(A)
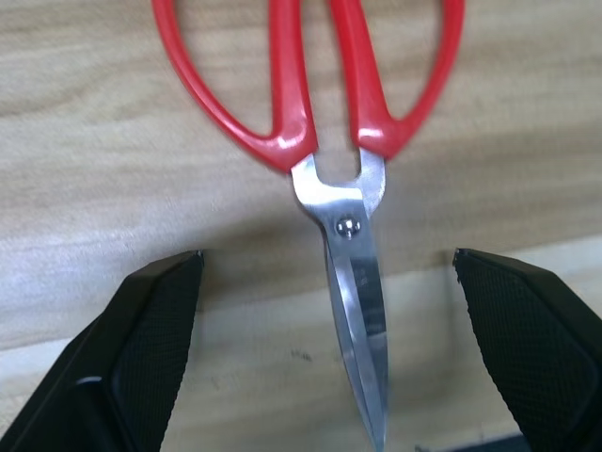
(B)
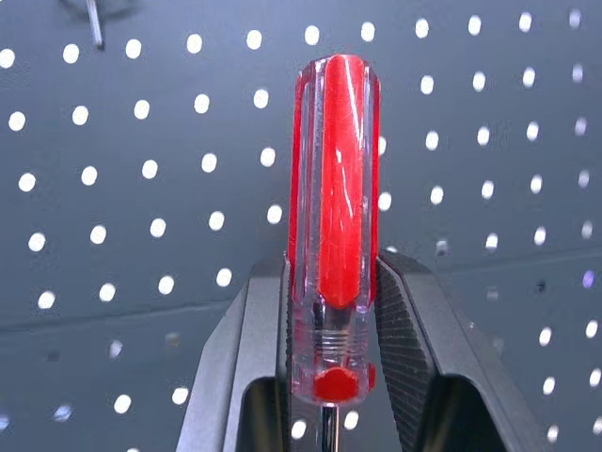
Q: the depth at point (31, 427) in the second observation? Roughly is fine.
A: 14 cm.
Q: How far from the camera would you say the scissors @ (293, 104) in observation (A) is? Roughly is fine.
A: 10 cm.
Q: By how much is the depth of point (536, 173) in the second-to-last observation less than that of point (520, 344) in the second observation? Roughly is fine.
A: 5 cm.
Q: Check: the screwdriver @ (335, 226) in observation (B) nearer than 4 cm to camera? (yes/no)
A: No.
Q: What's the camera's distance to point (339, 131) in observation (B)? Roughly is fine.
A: 9 cm.
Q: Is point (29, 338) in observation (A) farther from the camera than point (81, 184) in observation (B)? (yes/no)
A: No.
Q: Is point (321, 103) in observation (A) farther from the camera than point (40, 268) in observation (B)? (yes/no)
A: No.
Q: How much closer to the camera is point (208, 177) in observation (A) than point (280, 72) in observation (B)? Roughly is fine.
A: 5 cm.
